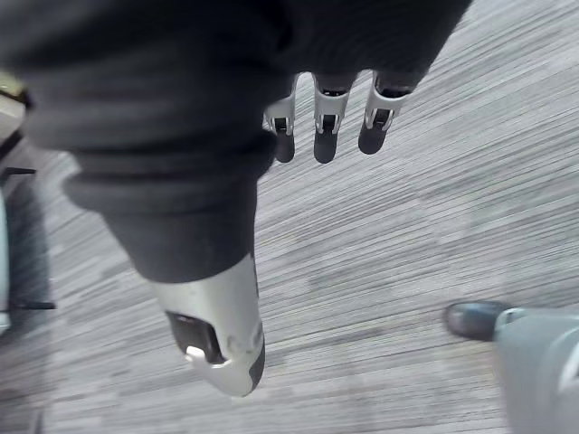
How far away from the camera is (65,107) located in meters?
0.043

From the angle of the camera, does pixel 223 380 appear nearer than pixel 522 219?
Yes

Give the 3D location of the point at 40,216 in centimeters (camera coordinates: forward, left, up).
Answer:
(114.1, 101.5, 4.6)

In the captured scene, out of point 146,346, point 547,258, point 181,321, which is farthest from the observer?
point 146,346

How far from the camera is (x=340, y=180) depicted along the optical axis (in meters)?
0.636

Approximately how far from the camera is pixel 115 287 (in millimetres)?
866

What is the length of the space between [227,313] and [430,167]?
60.4 cm

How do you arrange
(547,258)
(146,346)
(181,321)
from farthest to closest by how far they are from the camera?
(146,346) > (547,258) > (181,321)

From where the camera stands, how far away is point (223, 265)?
6.1cm

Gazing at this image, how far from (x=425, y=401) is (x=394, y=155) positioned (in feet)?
1.581

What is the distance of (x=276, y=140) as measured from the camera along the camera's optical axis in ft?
0.207

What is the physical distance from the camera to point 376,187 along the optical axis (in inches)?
23.50

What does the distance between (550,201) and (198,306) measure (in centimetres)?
64.0

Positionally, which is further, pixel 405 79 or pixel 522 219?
pixel 522 219

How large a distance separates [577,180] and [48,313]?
1496 mm

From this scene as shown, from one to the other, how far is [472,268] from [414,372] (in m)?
0.216

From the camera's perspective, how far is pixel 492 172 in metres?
0.515

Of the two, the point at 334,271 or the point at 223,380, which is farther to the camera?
the point at 334,271

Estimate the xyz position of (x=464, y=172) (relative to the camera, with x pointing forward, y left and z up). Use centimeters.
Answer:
(53.4, -35.7, 10.8)

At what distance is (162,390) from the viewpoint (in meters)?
0.723

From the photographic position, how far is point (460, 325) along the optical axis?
0.483 meters

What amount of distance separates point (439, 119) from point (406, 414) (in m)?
0.580

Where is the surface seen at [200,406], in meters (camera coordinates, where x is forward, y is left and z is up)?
(0.670, 0.200, -0.439)
